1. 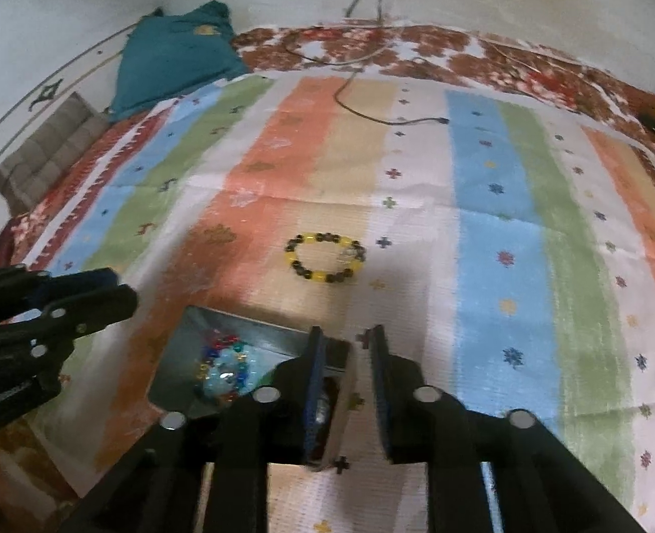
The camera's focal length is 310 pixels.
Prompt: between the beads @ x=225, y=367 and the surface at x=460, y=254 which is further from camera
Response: surface at x=460, y=254

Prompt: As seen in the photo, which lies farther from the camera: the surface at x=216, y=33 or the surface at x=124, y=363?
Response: surface at x=216, y=33

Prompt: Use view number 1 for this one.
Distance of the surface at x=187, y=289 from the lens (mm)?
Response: 307

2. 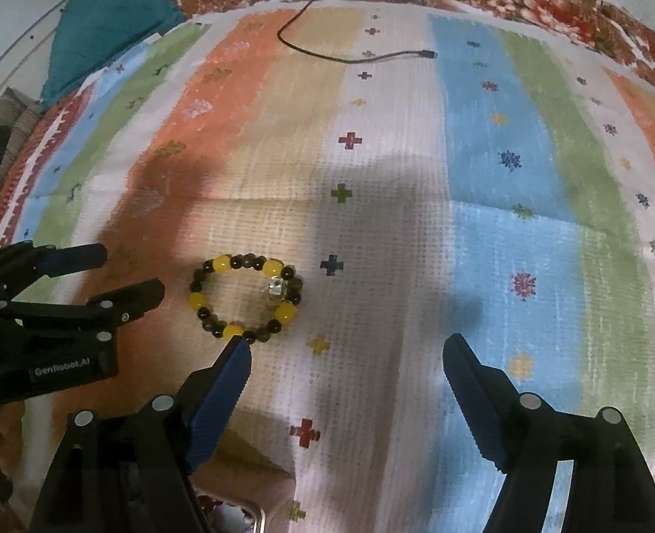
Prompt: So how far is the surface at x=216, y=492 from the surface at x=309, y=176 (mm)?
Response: 222

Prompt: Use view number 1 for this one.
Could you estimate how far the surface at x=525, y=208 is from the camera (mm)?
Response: 334

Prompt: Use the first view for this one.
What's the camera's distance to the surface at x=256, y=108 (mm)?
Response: 538

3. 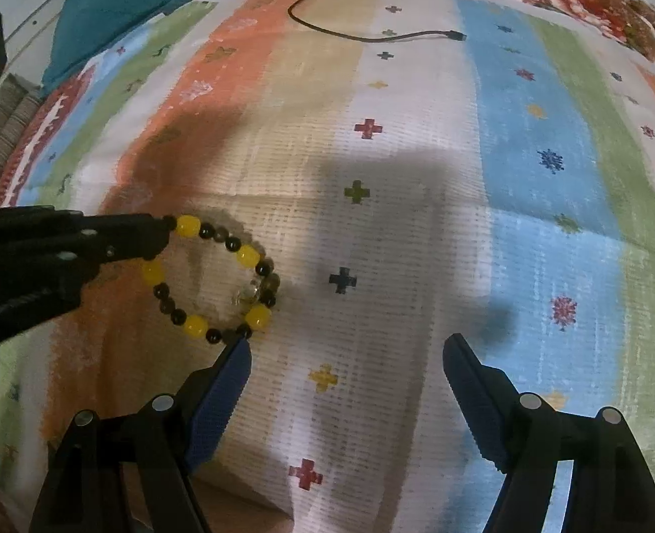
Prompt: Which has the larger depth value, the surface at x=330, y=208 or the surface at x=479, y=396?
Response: surface at x=330, y=208

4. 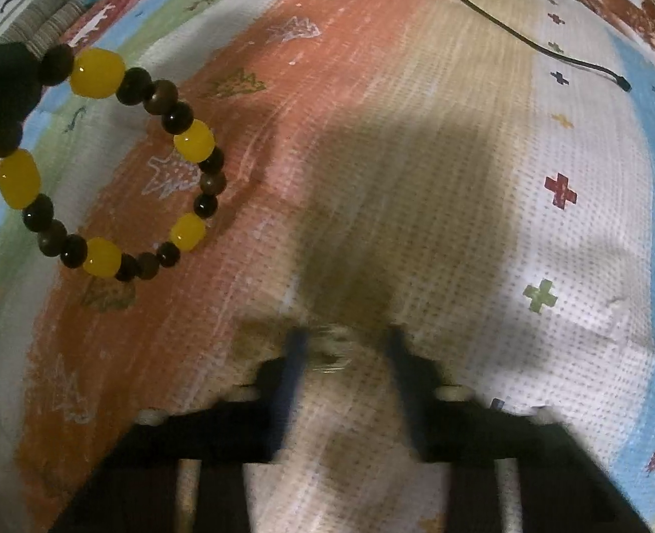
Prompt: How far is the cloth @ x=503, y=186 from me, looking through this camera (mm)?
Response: 123

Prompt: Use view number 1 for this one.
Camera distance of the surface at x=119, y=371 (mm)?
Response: 252

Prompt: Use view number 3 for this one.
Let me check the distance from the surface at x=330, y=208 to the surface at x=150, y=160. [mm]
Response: 177

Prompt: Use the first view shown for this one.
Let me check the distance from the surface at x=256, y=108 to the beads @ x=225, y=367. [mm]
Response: 490

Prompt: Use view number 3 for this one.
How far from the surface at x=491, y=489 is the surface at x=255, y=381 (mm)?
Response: 148

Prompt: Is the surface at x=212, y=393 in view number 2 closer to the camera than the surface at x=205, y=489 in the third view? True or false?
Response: true

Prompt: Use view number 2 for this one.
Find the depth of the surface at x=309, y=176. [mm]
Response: 239

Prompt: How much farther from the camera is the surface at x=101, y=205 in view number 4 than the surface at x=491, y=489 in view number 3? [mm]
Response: 23

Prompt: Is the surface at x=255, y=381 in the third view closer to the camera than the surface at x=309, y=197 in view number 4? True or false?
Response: false

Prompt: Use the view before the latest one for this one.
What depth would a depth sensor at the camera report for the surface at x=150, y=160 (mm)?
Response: 232

